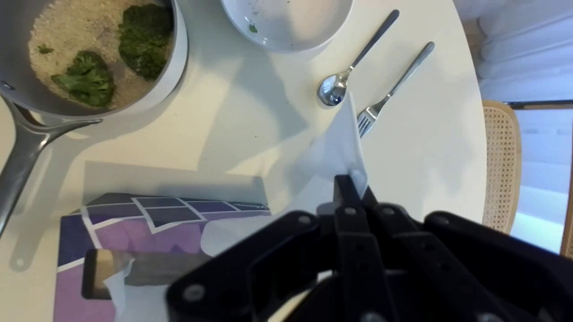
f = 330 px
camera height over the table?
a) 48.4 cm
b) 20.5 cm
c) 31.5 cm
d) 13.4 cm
a
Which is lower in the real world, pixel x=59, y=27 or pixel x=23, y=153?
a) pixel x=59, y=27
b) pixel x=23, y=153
a
